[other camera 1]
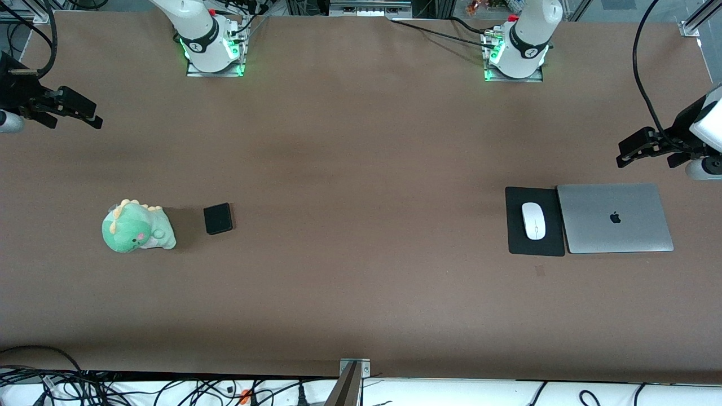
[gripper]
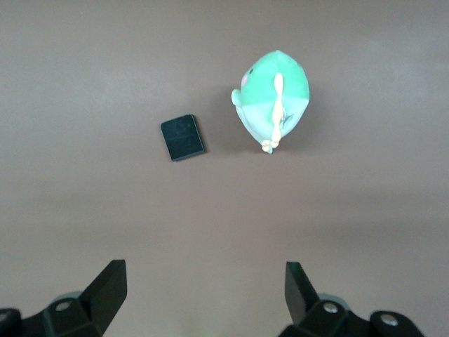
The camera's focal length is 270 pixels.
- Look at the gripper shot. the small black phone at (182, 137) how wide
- roughly 7.6 cm
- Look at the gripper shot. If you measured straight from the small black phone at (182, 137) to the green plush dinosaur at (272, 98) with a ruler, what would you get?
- Estimated: 25.3 cm.
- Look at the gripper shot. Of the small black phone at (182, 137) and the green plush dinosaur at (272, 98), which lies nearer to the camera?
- It's the green plush dinosaur.
